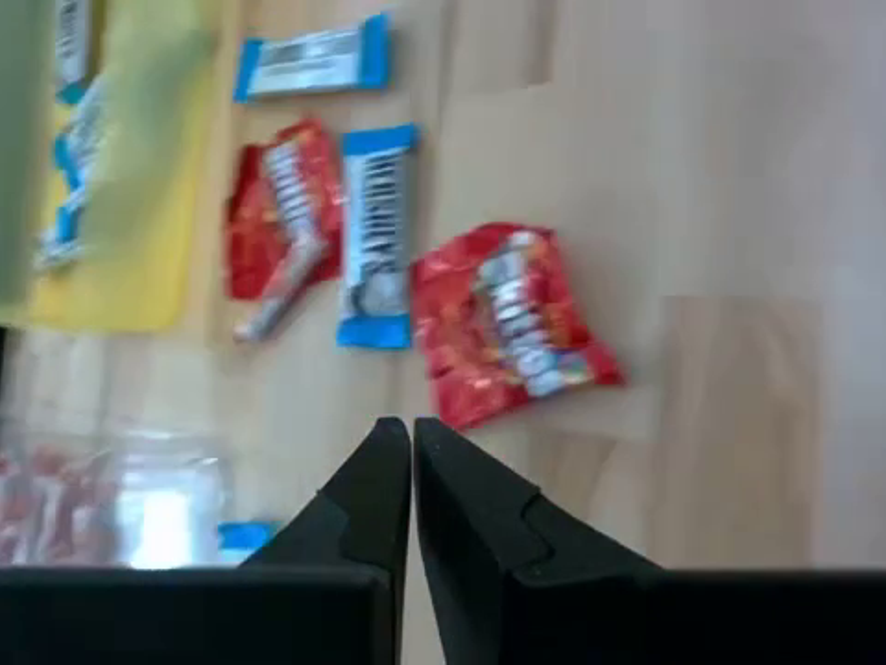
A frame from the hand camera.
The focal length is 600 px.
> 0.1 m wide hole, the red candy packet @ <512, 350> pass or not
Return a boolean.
True
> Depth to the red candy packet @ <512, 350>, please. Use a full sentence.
Looking through the camera, the red candy packet @ <512, 350> is about 21.0 cm away.
